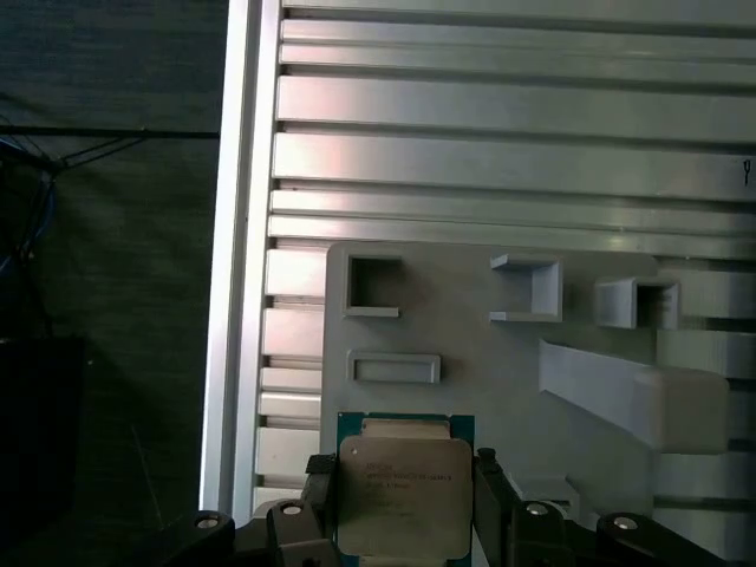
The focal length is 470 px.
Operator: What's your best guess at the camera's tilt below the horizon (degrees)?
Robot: Around 87 deg
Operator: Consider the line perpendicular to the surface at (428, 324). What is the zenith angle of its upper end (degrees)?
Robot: Around 1 deg
